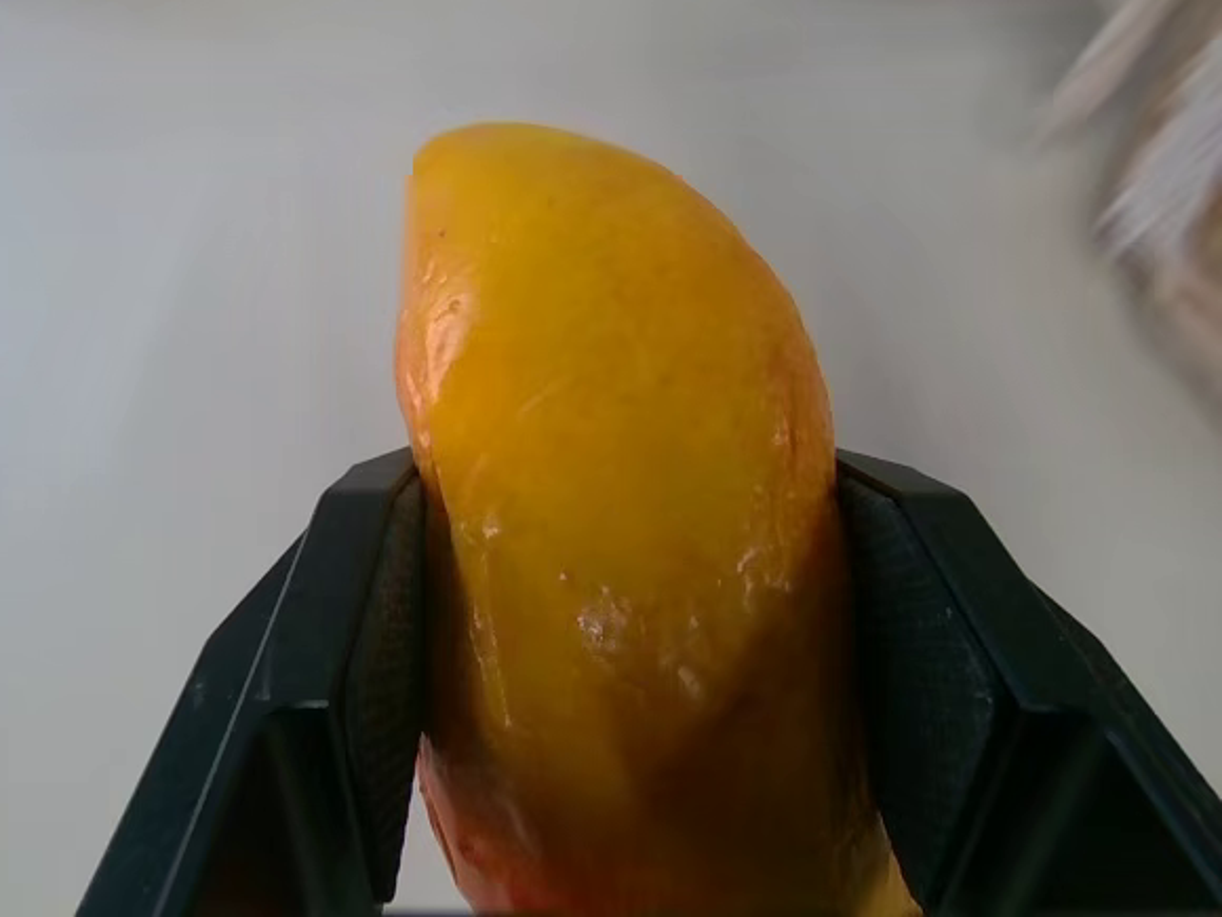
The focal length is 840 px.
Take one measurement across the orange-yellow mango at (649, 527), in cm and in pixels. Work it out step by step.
True size ≈ 4.0 cm
Endpoints: (432, 564), (833, 496)
Size in pixels = √((833 - 432)² + (564 - 496)²) = 407 px
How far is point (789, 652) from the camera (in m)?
0.07
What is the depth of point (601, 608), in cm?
7.0
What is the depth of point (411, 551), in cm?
7.8
